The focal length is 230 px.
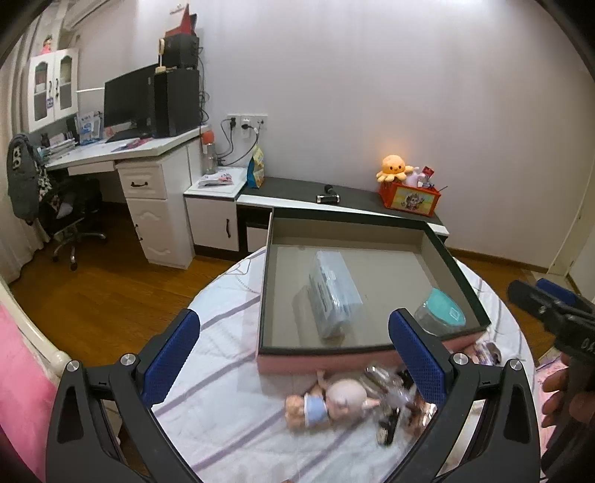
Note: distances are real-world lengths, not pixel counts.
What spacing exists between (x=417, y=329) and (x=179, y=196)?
47.63 inches

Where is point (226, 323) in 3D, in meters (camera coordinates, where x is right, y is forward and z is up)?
(-0.077, 0.247, -0.092)

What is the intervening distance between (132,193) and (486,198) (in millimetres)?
2316

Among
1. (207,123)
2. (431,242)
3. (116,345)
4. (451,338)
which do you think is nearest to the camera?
(451,338)

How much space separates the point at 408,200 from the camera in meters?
1.156

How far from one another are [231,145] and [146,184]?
59.3 cm

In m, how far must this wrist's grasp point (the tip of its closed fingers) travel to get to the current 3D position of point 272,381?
0.125

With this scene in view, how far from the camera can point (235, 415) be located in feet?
0.539

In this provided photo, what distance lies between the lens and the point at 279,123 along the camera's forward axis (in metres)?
1.197

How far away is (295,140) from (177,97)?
0.715m

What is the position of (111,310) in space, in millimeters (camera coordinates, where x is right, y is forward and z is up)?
(-996, 929, -364)

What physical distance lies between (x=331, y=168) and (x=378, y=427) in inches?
52.83

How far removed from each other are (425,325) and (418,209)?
3.750 ft

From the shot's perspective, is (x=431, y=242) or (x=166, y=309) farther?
(x=166, y=309)

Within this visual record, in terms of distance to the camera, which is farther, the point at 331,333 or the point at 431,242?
the point at 431,242

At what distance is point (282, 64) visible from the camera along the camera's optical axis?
97.7 centimetres

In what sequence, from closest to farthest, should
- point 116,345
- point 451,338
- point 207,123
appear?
point 451,338
point 116,345
point 207,123

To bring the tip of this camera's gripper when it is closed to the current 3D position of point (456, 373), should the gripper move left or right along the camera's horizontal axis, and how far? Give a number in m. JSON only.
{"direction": "right", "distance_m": 0.057}

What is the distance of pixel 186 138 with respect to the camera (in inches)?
39.51

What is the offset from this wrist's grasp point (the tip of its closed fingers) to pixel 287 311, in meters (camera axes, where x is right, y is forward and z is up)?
(-0.006, 0.138, -0.046)

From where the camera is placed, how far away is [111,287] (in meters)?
1.051

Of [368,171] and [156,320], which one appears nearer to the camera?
[156,320]

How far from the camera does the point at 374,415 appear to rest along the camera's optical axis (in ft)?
0.560

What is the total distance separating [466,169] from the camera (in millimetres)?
1170

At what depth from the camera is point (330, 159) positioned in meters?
1.298

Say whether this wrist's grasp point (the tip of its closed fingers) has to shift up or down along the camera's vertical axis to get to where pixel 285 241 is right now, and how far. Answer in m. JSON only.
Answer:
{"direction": "up", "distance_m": 0.040}

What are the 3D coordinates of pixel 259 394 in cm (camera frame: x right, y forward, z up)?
(-3.2, 18.5, -14.5)
